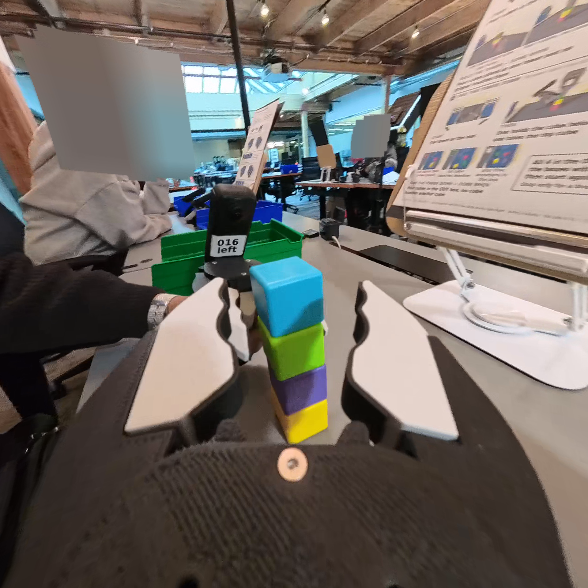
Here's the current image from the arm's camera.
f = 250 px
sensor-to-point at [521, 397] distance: 25.5 cm.
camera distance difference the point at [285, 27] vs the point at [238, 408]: 463.6 cm.
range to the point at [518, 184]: 25.1 cm.
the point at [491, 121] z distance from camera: 28.3 cm.
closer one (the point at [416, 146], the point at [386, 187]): The point at [416, 146].
